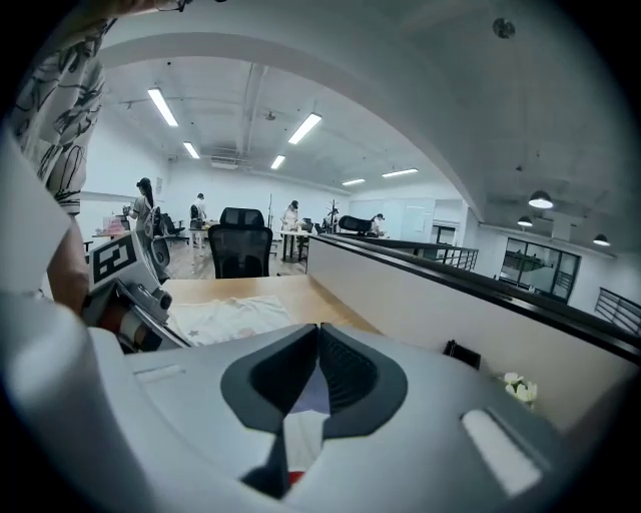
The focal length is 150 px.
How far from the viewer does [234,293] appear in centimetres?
61.1

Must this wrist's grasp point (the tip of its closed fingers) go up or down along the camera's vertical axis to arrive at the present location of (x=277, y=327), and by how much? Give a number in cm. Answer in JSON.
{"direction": "down", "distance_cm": 19.4}

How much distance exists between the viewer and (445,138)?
137.6cm

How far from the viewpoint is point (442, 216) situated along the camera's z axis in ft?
12.976

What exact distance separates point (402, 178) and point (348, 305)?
19.318ft

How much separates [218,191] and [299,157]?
3.244 meters

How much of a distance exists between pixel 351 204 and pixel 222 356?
7.015 m

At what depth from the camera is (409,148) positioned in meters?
3.474

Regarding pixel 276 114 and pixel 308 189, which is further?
pixel 308 189

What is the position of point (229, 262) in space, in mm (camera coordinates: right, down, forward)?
(-731, 95, 1106)

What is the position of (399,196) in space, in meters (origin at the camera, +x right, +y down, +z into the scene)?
(2.840, -1.942, 5.000)

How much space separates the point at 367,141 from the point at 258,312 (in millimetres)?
4757

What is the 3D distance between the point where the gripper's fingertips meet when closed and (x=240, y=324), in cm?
44.6

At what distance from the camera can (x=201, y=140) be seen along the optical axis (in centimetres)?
347.9

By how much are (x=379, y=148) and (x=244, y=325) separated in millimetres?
5138

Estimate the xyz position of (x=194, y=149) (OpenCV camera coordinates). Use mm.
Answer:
(-3808, -3031, 3262)

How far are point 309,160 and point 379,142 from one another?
8.864 ft

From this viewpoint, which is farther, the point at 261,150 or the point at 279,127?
the point at 261,150

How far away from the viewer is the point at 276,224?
551.9cm

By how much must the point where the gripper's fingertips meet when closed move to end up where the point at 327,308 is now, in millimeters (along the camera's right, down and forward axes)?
(32, 189, 501)

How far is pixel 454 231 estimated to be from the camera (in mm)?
3654

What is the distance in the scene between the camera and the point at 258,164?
16.815 feet

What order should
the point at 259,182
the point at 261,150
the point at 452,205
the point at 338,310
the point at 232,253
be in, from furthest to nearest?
the point at 259,182 > the point at 261,150 > the point at 452,205 > the point at 232,253 > the point at 338,310

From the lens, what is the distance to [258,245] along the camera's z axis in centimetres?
125.2

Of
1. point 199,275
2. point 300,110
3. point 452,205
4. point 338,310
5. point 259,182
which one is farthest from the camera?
point 259,182

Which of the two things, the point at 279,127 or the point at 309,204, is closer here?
the point at 279,127

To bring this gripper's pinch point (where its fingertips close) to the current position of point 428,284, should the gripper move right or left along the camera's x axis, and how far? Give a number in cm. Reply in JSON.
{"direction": "right", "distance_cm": 29.3}
